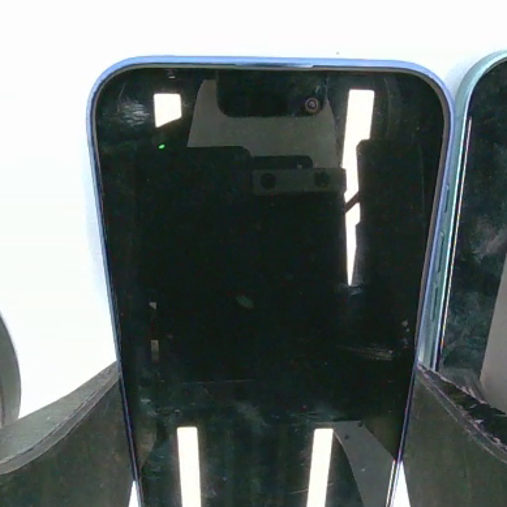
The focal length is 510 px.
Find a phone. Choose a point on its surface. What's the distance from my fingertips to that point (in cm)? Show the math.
Where the fingertips would meet: pixel (270, 369), depth ≈ 14.9 cm
Phone: pixel (270, 187), depth ≈ 11.3 cm
Forward = object depth − fingertip depth = 11.3 − 14.9 = -3.6 cm
Right of the fingertips ≈ 0.0 cm
Down from the fingertips ≈ -4.4 cm
Total distance = √(forward² + right² + down²) = √((-3.6)² + 0.0² + (-4.4)²) = 5.7 cm
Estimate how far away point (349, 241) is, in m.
0.118
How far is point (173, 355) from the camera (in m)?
0.126
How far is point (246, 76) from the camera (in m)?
0.105
